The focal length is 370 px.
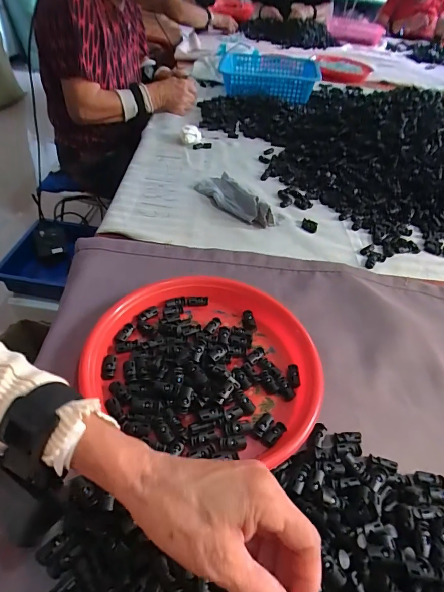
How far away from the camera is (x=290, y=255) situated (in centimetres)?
59.5

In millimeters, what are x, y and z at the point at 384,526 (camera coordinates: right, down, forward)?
(137, 193, 311)

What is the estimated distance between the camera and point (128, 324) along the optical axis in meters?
0.452

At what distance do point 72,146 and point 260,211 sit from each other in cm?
70.6

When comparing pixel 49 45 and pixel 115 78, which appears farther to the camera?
pixel 115 78

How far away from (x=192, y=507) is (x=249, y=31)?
2.149 m

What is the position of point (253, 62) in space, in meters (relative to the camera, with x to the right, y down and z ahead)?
(0.106, -0.776, 1.234)

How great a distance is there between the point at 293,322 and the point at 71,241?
740 millimetres

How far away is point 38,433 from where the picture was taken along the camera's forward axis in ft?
0.750

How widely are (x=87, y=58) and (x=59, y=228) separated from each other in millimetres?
411

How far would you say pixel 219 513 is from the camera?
0.203 metres

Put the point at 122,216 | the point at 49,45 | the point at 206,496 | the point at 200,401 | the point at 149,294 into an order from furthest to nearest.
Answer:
the point at 49,45, the point at 122,216, the point at 149,294, the point at 200,401, the point at 206,496

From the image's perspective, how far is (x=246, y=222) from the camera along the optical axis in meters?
0.652

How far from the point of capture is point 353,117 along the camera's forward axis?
0.842 metres

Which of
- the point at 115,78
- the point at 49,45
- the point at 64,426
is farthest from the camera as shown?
the point at 115,78

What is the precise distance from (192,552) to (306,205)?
0.629 metres

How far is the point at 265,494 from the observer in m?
0.210

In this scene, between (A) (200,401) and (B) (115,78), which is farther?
(B) (115,78)

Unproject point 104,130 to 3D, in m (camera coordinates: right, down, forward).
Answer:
(-0.311, -0.437, 0.983)

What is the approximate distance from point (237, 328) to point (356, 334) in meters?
0.153

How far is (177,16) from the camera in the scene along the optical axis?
165.3cm

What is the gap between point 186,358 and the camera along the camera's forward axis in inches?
16.11
